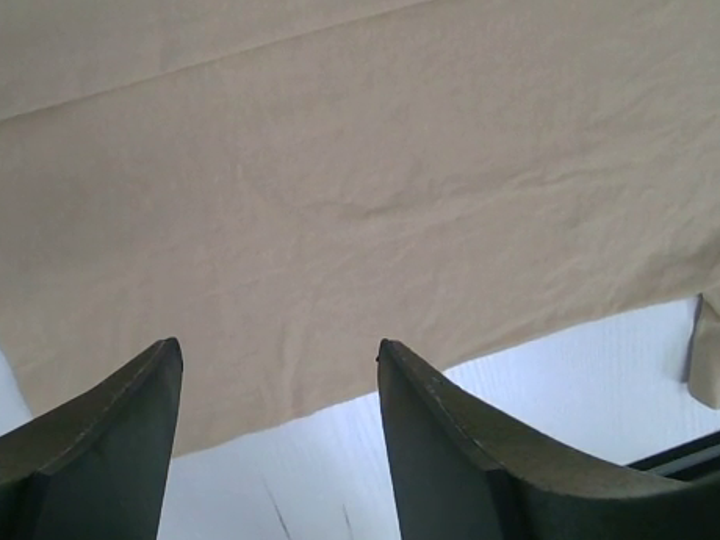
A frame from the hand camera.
(1) Euclidean distance, fingertips → the tan cloth at 327,133 in cm? Tell me briefly.
Solution: My estimate: 17.2 cm.
